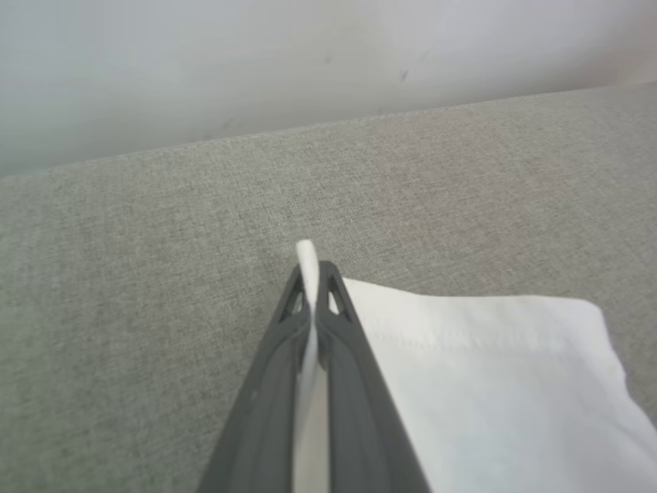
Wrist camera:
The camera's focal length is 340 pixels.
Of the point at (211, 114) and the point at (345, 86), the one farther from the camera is the point at (345, 86).
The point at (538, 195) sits 14.0 centimetres from the camera.
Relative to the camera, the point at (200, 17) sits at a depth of 18.4 centimetres.
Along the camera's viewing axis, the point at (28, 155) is 20.1 centimetres out.
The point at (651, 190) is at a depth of 15.7 centimetres.
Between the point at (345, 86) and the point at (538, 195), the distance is 19.5 centimetres.
